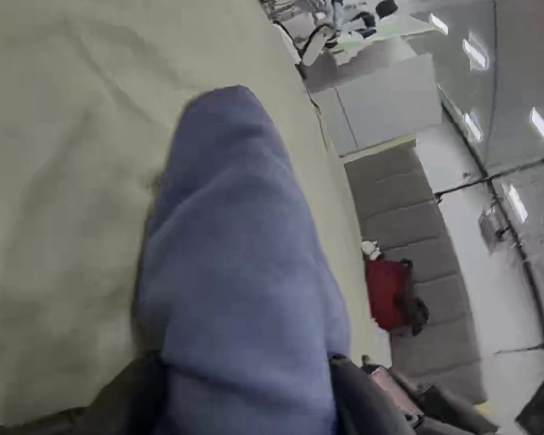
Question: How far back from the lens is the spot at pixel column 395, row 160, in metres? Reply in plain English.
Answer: It's about 1.22 metres away.

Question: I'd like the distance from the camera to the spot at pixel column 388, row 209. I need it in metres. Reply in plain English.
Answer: 1.13 metres or so.

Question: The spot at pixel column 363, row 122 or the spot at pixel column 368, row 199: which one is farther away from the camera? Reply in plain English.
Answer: The spot at pixel column 363, row 122 is more distant.

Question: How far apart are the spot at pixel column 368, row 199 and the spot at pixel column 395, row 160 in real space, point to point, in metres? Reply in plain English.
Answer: I'd say 0.24 metres.

